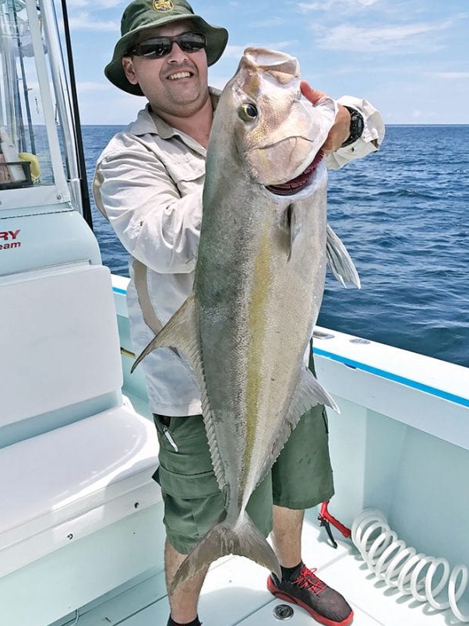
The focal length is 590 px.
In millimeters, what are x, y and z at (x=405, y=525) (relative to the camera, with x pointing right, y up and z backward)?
(823, -1023, -2867)

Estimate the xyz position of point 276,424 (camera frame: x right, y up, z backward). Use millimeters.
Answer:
(117, -313, -1667)

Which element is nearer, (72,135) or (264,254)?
(264,254)

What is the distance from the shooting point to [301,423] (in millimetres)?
2311

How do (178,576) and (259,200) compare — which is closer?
(259,200)

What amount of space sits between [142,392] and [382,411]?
232 centimetres

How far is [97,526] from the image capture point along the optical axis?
2.41 meters

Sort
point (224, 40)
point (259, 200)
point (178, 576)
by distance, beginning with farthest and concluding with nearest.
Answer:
point (224, 40)
point (178, 576)
point (259, 200)

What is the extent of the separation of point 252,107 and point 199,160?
697 mm

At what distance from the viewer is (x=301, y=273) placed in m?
1.43

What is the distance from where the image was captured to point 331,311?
8.62 metres

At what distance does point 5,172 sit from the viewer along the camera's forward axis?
3049 millimetres

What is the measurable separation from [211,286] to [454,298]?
8.62m

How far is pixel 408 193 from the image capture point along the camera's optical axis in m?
22.0

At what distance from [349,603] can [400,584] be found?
0.79 ft

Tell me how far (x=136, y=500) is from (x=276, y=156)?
174 cm

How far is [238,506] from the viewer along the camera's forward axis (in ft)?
5.78

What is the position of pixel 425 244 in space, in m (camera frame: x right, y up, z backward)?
(4.45, 1.61, -13.60)

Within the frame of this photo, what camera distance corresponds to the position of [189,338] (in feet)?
5.24

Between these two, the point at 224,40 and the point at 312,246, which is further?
the point at 224,40

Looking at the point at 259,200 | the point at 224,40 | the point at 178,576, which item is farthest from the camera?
the point at 224,40

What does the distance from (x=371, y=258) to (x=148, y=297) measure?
10526mm

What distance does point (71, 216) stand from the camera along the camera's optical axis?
3.21 meters
